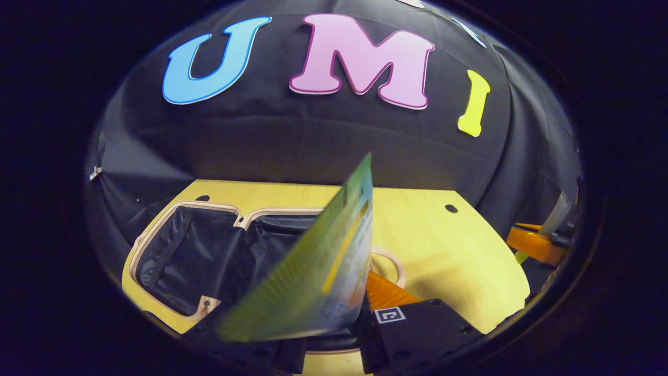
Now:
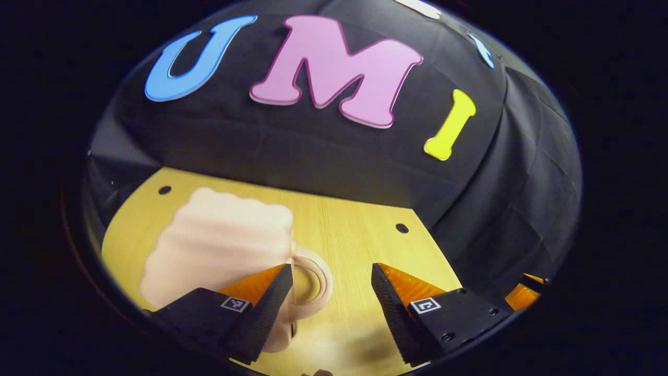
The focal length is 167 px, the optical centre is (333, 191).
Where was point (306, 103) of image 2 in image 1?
[346, 91]
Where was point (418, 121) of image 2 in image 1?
[447, 100]
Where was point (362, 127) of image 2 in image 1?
[401, 110]
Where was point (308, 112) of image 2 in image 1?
[350, 100]
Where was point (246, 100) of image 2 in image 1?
[286, 93]
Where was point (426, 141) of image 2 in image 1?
[458, 119]
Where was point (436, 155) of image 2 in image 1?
[469, 132]
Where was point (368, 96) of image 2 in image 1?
[401, 81]
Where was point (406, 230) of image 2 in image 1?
[455, 210]
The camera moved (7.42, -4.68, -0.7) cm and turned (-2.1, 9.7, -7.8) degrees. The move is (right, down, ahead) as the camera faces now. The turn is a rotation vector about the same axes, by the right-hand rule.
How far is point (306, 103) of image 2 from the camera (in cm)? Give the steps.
In image 1: (346, 91)
Lens distortion: too large to triangulate
Estimated depth: about 32.3 cm
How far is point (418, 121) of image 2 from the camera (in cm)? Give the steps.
In image 1: (447, 100)
Lens distortion: too large to triangulate
Estimated depth: about 38.2 cm
